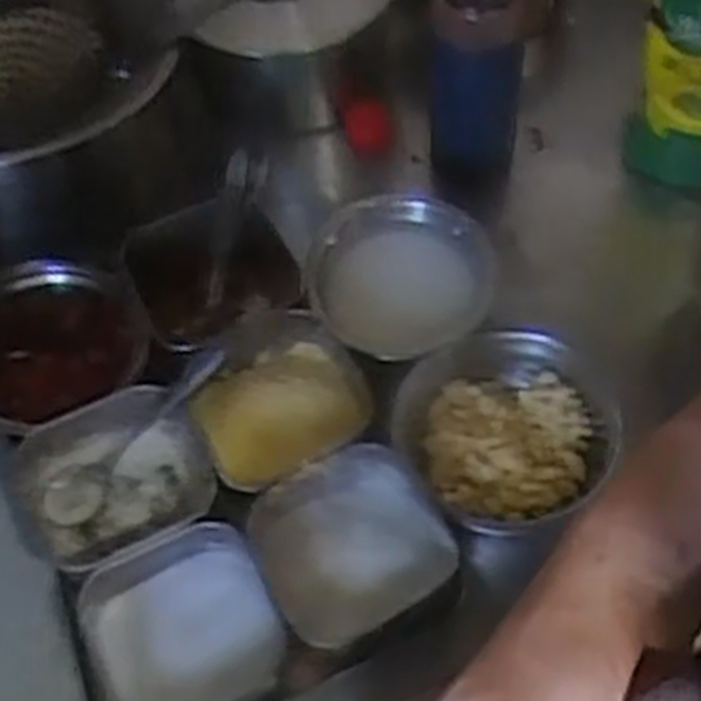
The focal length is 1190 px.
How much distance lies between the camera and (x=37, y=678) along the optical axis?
735mm

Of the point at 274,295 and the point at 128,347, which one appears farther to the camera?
the point at 274,295

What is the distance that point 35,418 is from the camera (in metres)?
0.80

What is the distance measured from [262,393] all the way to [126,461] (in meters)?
0.10

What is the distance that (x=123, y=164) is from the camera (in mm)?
918

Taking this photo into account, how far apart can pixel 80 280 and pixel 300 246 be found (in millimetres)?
197

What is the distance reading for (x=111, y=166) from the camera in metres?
0.92

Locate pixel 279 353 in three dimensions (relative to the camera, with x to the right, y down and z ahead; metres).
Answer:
(-0.048, 0.003, 0.829)

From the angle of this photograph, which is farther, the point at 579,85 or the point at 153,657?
the point at 579,85

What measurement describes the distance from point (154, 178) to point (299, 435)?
0.848 ft

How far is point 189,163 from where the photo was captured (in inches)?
37.10

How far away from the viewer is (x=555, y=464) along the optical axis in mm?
769

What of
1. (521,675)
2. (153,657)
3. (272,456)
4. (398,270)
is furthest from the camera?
(398,270)

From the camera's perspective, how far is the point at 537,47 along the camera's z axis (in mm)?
971

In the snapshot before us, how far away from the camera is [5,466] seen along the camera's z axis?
81.1 centimetres

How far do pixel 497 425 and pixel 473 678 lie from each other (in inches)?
17.16

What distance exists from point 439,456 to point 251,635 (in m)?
0.17

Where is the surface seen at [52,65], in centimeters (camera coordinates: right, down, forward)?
(-21.9, -21.1, 92.1)

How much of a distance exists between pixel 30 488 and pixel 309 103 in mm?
364

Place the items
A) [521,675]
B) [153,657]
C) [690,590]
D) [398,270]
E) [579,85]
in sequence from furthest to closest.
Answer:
[579,85] > [398,270] > [153,657] > [690,590] > [521,675]

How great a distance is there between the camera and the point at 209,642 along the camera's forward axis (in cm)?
70.1

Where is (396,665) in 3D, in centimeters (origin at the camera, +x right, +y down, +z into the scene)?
(2.9, 19.4, 72.8)

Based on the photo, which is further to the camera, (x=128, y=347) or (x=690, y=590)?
(x=128, y=347)
